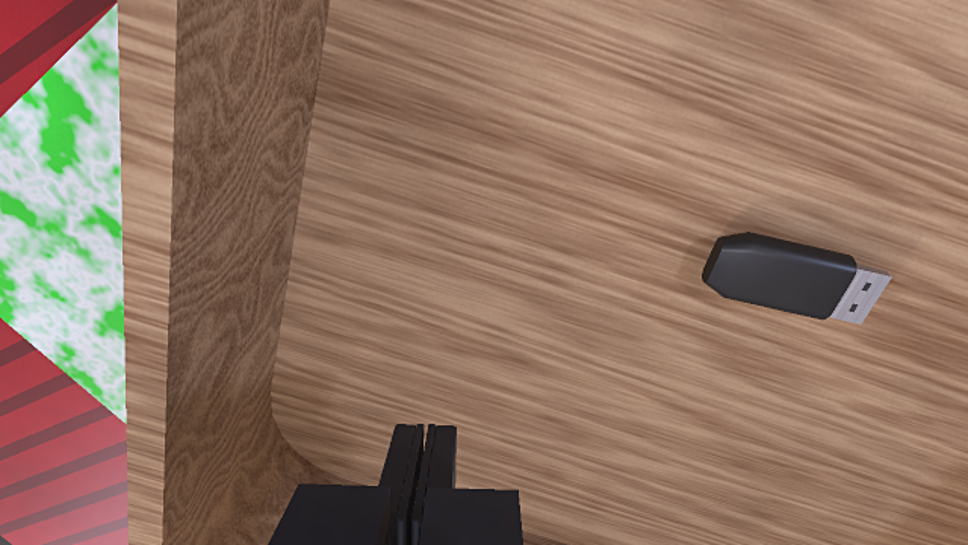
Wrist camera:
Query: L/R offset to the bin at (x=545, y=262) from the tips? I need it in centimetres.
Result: Close to 2.8 centimetres right.
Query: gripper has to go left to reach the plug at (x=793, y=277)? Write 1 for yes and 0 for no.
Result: 0
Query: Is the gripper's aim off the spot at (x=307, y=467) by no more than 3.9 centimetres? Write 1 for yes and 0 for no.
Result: 0
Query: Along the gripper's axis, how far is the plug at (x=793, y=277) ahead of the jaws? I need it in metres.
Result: 0.021 metres or so.
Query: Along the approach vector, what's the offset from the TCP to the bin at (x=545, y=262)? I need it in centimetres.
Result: 3.5 centimetres ahead.
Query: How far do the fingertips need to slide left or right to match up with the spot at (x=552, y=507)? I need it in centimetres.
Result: For the spot at (x=552, y=507): 3.6 centimetres right.
